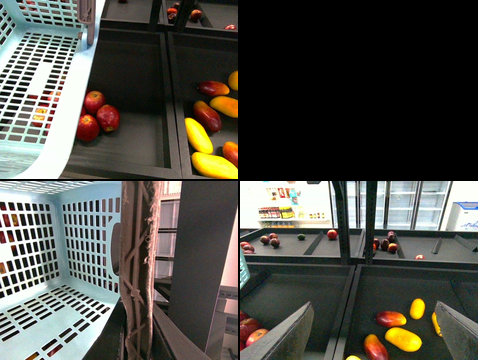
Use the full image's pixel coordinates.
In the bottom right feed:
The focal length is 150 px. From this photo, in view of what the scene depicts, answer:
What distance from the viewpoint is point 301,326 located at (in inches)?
3.19

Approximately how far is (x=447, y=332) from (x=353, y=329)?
530 millimetres

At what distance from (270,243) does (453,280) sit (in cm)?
144.8

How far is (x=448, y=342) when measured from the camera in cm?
8.5

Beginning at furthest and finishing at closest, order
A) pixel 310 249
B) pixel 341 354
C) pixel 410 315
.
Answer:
pixel 310 249 → pixel 410 315 → pixel 341 354

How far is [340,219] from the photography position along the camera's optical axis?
2.489 feet

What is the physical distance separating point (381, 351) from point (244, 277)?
568 mm

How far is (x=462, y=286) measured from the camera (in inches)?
31.55

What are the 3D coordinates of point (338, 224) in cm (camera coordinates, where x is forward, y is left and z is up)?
(77.6, 10.9, 25.0)

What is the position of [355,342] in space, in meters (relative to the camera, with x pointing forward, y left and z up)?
(0.531, 0.015, -0.252)

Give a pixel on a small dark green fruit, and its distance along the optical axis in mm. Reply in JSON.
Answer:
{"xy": [301, 237], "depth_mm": 1457}

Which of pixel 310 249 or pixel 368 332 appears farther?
pixel 310 249

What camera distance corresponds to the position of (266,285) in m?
0.86

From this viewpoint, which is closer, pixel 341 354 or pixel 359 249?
pixel 341 354

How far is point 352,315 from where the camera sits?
59.3cm

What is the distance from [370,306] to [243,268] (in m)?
0.53

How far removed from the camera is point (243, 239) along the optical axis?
137.9 centimetres

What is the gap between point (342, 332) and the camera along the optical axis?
19.83 inches

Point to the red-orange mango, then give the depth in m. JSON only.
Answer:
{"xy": [390, 318], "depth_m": 0.569}
